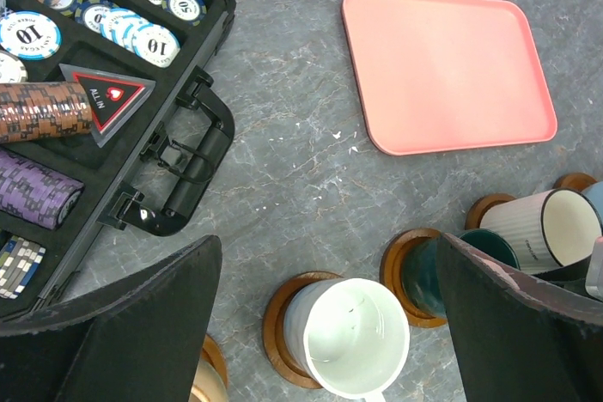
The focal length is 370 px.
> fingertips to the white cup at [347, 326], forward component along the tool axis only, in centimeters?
5.4 cm
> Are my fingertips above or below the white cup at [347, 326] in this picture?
above
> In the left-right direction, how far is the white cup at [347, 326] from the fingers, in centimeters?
right: 1.8 cm
